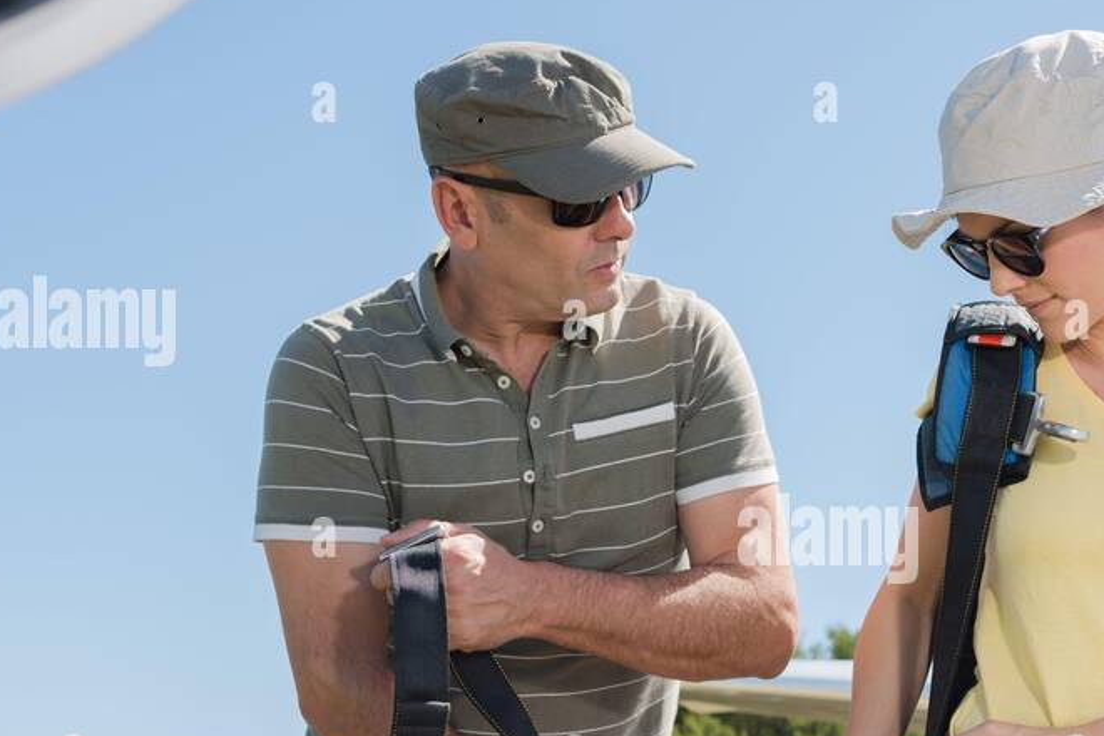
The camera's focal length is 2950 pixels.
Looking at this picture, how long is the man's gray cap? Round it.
0.3 meters.
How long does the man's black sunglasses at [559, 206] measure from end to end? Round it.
0.2 meters.
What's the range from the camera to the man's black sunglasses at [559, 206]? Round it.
2.8 meters.
